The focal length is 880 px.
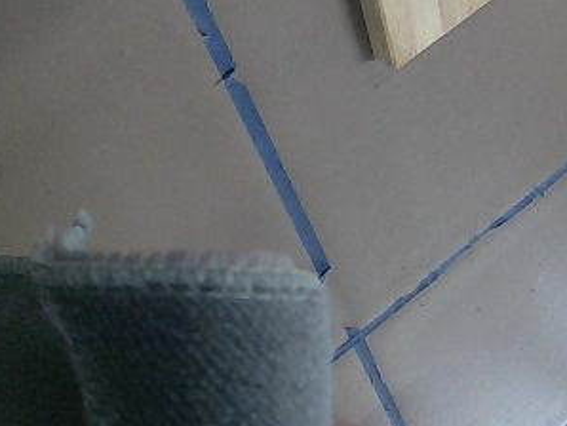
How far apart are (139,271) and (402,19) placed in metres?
0.381

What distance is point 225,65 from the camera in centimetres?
43.8

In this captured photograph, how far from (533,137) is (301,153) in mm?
207

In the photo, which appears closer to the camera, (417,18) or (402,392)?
(417,18)

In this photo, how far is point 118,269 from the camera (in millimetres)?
115

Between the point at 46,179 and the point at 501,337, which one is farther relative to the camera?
the point at 501,337

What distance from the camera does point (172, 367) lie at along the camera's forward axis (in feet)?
0.372

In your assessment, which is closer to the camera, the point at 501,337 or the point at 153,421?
the point at 153,421

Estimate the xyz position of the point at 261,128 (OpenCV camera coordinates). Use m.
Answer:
(-0.012, -0.045, 0.474)

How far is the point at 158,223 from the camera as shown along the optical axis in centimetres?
46.7

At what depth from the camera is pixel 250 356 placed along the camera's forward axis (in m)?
0.115

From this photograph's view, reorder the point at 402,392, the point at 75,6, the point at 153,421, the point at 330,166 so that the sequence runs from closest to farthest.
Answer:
the point at 153,421
the point at 75,6
the point at 330,166
the point at 402,392

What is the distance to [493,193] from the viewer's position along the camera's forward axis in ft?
2.098

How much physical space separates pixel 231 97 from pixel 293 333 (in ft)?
1.122

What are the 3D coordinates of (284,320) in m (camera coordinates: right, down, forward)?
(0.000, 0.014, 0.117)

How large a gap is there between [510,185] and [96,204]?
33.2 cm

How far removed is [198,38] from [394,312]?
0.995ft

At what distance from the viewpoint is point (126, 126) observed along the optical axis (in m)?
0.422

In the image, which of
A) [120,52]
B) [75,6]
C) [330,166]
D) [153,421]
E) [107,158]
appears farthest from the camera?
[330,166]

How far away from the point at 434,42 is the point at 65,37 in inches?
9.03

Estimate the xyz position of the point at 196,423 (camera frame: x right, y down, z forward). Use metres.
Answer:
(-0.011, 0.028, 0.115)

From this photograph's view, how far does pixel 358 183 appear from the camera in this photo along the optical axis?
547 mm

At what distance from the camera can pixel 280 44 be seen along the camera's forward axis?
45.1cm
